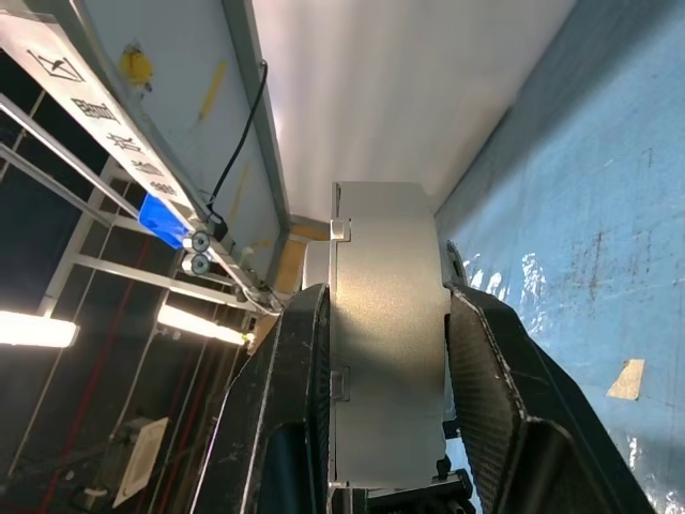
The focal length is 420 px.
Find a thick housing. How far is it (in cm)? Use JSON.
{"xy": [386, 311], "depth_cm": 9.1}
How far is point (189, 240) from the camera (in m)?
0.610
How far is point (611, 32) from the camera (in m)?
0.437
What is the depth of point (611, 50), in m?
0.424
